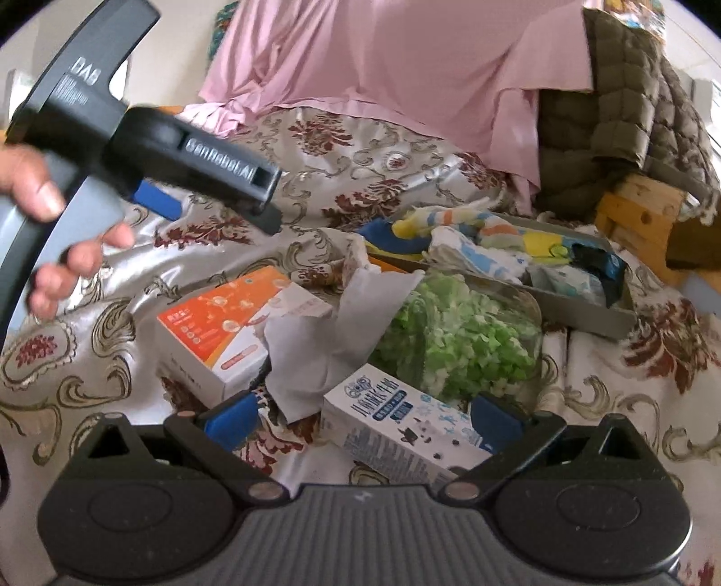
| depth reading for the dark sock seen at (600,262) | 0.301 metres |
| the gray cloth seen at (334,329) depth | 0.266 metres |
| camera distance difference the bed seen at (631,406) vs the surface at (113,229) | 0.057 metres |
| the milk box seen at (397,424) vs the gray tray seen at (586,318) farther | The gray tray |
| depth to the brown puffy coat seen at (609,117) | 0.479 metres |
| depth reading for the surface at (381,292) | 0.247 metres |
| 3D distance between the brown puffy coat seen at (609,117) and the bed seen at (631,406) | 0.645 metres |
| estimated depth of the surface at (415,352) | 0.240 metres |
